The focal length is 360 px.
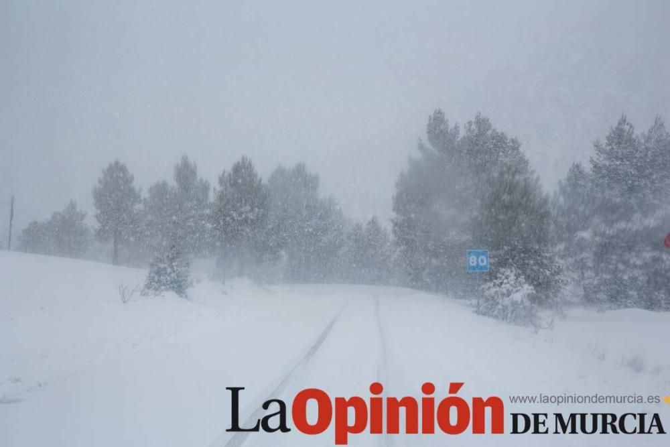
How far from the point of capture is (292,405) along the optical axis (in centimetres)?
554

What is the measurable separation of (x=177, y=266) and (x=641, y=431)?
20.7m

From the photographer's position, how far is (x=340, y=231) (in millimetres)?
57031

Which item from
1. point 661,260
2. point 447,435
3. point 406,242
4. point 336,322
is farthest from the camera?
point 406,242

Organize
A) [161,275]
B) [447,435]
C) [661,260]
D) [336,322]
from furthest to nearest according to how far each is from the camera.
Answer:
[661,260]
[161,275]
[336,322]
[447,435]

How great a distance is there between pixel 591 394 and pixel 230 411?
6.18 metres

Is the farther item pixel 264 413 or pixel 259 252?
pixel 259 252

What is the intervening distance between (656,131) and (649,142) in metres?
1.16

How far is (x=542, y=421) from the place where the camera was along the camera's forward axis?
527cm

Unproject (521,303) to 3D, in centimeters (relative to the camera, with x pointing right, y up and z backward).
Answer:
(1000, -427, -1905)

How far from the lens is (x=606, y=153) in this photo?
2895 cm

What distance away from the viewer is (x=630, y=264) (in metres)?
28.9

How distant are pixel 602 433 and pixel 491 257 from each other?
19.4m

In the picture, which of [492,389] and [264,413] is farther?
[492,389]

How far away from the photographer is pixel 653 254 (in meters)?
27.9

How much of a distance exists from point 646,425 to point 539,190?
72.8 ft

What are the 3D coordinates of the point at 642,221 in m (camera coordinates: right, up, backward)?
(24.45, 0.16, -28.23)

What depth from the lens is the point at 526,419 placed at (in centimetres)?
508

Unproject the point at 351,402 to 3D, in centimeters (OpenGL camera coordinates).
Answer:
(26, -284, -565)

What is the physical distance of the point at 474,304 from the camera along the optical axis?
86.6ft

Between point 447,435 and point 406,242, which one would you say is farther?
point 406,242

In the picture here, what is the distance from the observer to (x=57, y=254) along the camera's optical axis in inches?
2975

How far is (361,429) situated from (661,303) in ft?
114
